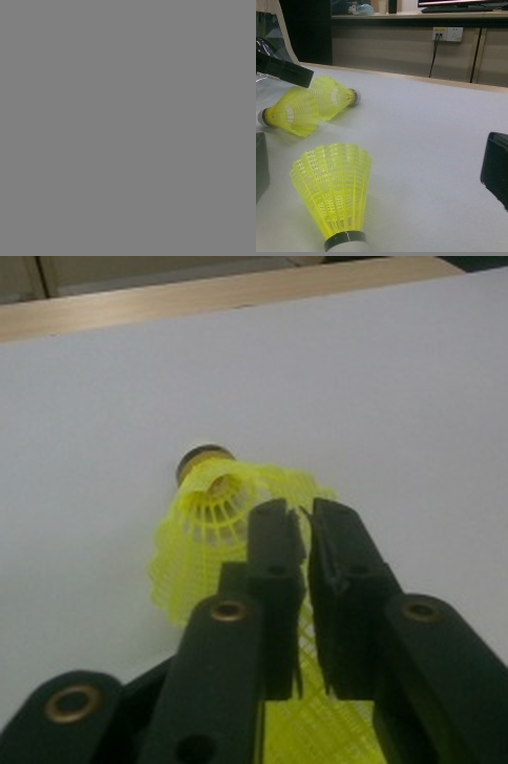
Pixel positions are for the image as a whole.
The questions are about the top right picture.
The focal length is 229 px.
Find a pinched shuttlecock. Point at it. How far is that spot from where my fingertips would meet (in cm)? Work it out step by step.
Where the fingertips would meet: pixel (372, 139), depth ≈ 11.2 cm
Pinched shuttlecock: pixel (335, 97), depth ≈ 34.9 cm
Ahead = object depth − fingertip depth = 34.9 − 11.2 = 23.7 cm
Right of the fingertips ≈ -3.8 cm
Down from the fingertips ≈ -5.0 cm
Straight-line distance = √(ahead² + right² + down²) = √(23.7² + (-3.8)² + (-5.0)²) = 24.5 cm
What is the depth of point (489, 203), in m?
0.185
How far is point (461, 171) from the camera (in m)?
0.221
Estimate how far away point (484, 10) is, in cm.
138.4
